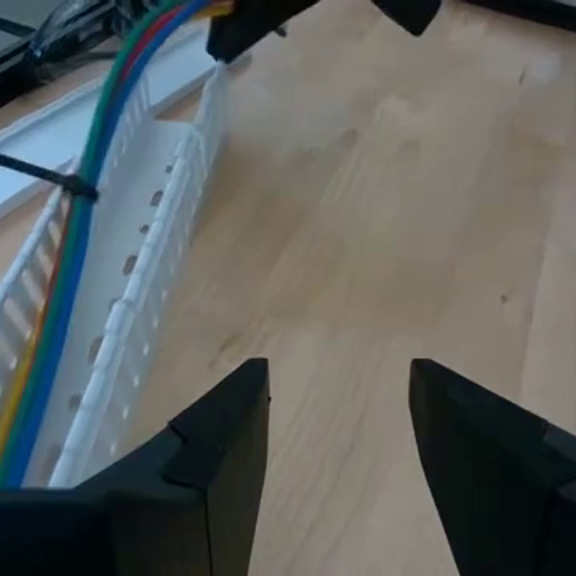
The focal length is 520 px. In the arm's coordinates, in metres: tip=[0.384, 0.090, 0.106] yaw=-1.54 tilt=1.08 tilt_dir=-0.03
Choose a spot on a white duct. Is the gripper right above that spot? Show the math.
White duct: at (128, 304)
Going straight down, the gripper lands at: (294, 538)
Gap right in the image ≈ -0.069 m
Gap up in the image ≈ 0.070 m
Image right, in the arm's axes = (cos(yaw), sin(yaw)) = (cos(-1.54), sin(-1.54)) = (0.031, -1.000)
Image up, in the arm's axes = (-sin(yaw), cos(yaw)) = (1.000, 0.031)
Move = gap right × image right + gap up × image up = -0.069 × (0.031, -1.000) + 0.070 × (1.000, 0.031) = (0.068, 0.071) m
New position = tip + move = (0.384, 0.090) + (0.068, 0.071) = (0.452, 0.161) m
Length of the move = √(0.068² + 0.071²) = 0.098 m
Lined up (within 0.02 m)? 0.098 ≥ 0.02, so no
